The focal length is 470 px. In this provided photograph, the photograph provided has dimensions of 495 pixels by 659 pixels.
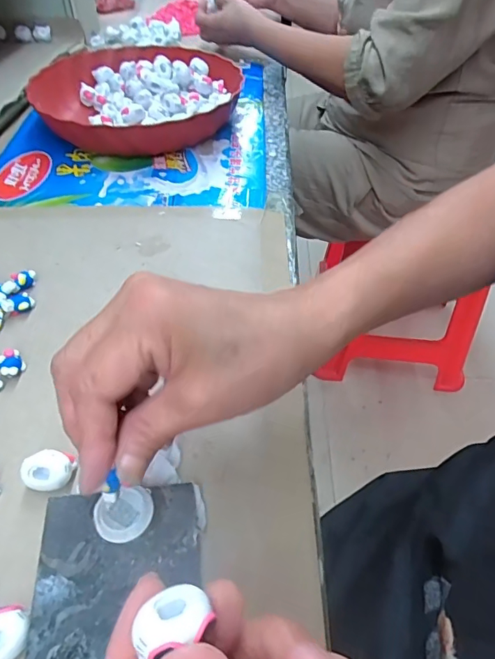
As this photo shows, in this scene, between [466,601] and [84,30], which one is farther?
[84,30]

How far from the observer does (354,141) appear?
80.5 centimetres

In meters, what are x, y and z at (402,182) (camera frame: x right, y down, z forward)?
(0.264, -0.250, 0.799)

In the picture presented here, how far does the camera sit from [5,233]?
0.422 meters

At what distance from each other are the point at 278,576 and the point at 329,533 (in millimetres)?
140

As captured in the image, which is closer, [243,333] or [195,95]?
[243,333]

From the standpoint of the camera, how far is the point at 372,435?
1132 millimetres

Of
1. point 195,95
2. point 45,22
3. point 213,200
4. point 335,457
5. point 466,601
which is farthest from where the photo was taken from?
point 335,457

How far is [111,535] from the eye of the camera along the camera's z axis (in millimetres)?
225

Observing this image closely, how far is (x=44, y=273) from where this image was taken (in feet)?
1.265

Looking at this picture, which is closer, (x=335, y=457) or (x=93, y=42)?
(x=93, y=42)

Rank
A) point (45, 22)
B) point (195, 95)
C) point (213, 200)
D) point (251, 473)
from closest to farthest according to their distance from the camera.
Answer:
point (251, 473) < point (213, 200) < point (195, 95) < point (45, 22)

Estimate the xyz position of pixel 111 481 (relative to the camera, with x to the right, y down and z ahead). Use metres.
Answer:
(-0.059, 0.066, 0.204)

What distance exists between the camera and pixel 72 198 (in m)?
0.463

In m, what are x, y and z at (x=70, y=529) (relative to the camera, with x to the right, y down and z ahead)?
(-0.086, 0.098, 0.229)

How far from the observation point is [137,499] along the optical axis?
239 millimetres

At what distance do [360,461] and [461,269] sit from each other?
883mm

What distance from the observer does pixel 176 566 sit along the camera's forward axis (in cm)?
22.0

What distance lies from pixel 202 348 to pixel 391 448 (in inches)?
41.49

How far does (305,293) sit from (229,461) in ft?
0.364

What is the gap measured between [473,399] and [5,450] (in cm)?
117.1

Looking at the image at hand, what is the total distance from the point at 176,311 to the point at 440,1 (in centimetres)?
58.8

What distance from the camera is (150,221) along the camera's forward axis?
0.432 metres
